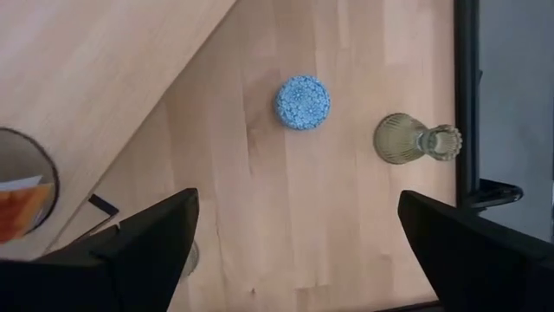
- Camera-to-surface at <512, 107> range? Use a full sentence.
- The camera sees the surface at <512, 107> at a depth of 444 mm.
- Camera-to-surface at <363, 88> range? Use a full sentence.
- The camera sees the surface at <363, 88> at a depth of 367 mm.
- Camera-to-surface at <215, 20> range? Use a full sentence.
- The camera sees the surface at <215, 20> at a depth of 195 mm.
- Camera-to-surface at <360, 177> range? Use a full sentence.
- The camera sees the surface at <360, 177> at a depth of 379 mm.
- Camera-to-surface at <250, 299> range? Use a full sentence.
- The camera sees the surface at <250, 299> at a depth of 374 mm.
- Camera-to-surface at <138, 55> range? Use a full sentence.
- The camera sees the surface at <138, 55> at a depth of 190 mm.
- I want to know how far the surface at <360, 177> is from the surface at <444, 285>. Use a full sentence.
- The vector from the surface at <360, 177> to the surface at <444, 285> has a length of 303 mm.
